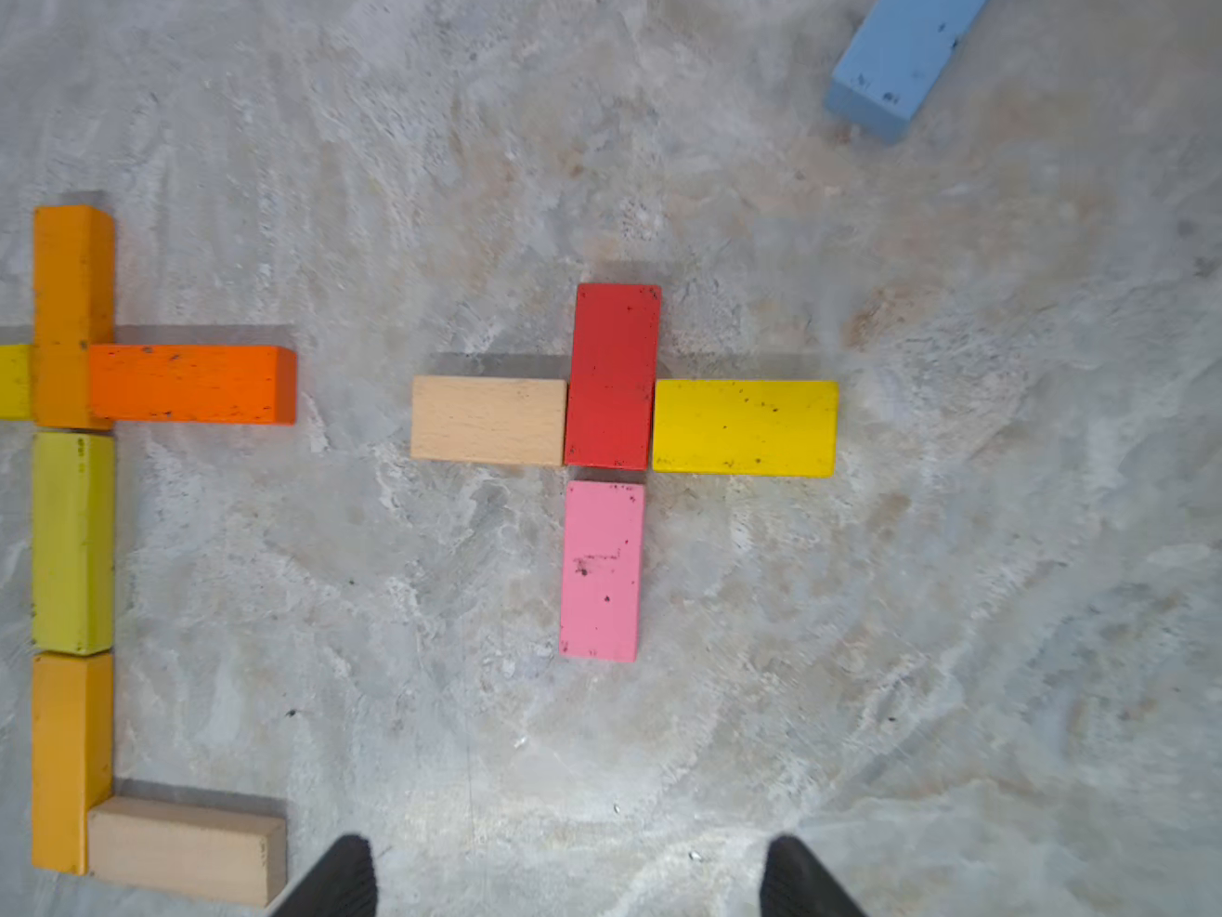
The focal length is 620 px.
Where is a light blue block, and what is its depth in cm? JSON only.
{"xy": [912, 43], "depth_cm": 20.0}
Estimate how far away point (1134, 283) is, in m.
0.205
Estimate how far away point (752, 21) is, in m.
0.223
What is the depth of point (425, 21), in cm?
24.3
